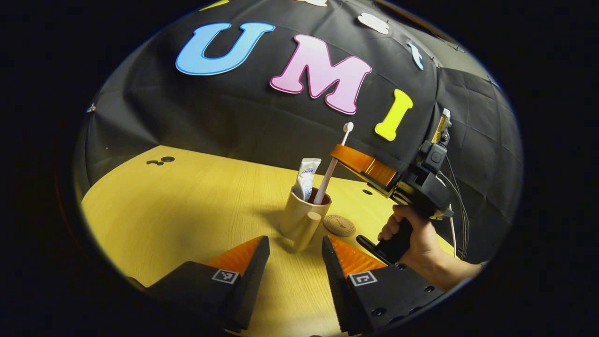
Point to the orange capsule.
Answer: Not visible
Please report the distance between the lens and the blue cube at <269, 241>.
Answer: Not in this picture
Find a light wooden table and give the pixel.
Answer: <187, 206>
